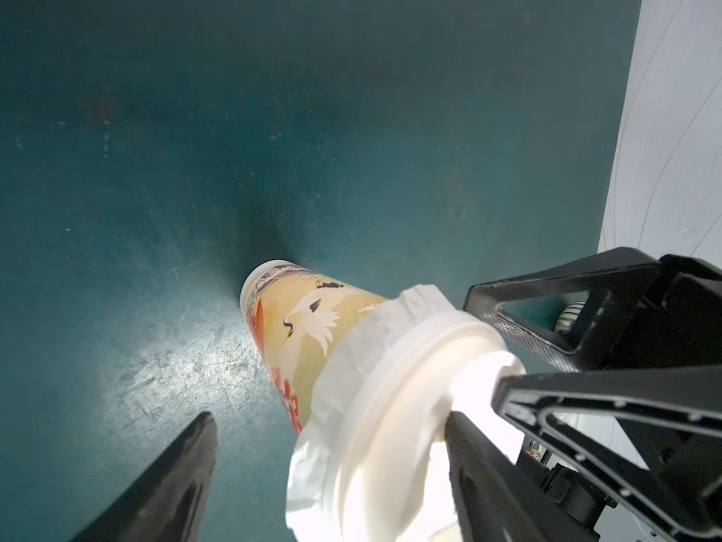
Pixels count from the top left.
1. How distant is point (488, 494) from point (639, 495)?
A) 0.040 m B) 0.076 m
B
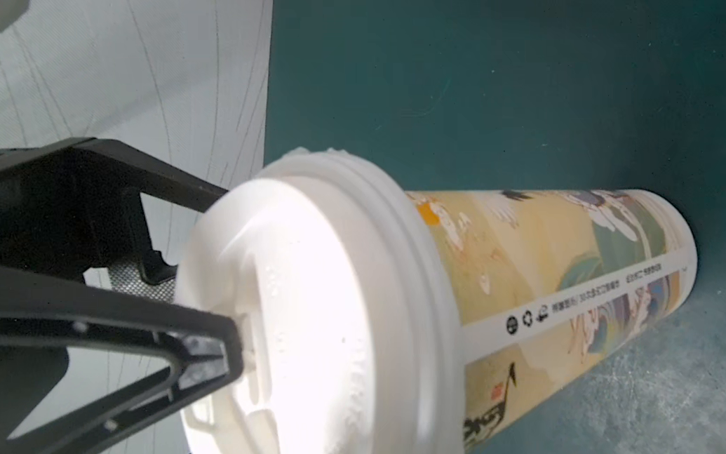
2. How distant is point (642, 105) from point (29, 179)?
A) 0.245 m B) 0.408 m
A
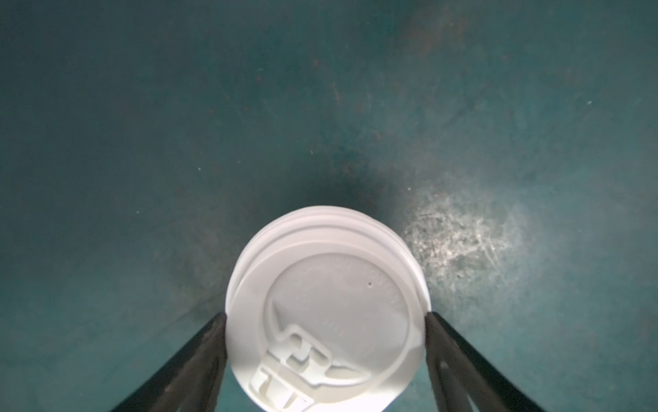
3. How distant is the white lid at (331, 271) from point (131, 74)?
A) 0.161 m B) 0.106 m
B
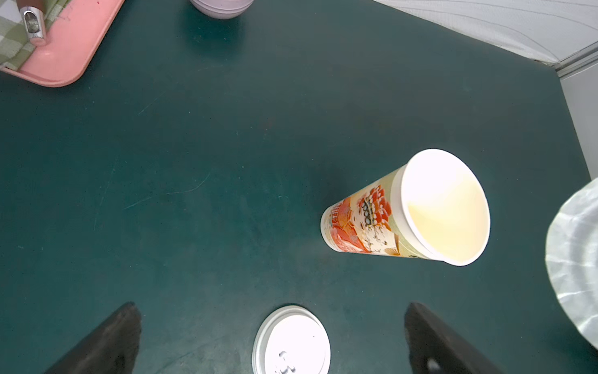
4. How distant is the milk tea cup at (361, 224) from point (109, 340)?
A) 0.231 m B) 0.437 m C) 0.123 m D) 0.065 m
A
